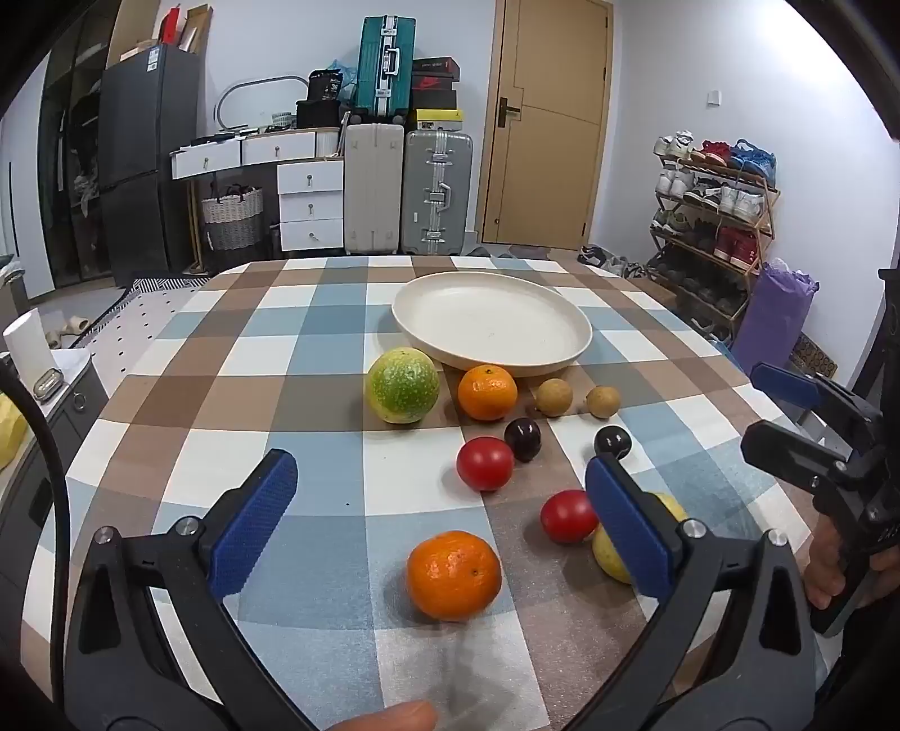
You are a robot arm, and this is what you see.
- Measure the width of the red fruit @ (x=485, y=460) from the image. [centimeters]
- 3.6 cm
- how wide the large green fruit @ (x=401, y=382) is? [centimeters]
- 5.4 cm
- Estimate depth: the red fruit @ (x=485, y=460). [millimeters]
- 203 mm
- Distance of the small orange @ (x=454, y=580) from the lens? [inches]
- 5.1 in
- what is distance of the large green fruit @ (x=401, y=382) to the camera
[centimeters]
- 23.4 cm
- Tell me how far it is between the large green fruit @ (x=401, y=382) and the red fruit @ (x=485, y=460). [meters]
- 0.078 m
